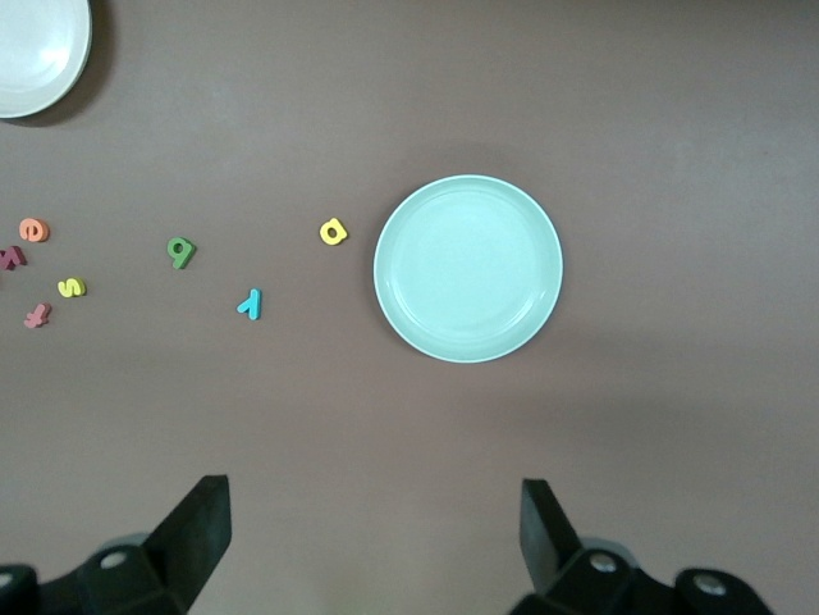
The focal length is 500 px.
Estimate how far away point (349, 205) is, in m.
0.536
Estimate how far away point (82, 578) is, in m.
0.101
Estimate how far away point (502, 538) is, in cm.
60.9
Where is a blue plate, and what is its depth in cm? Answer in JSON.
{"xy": [467, 269], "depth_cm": 54.1}
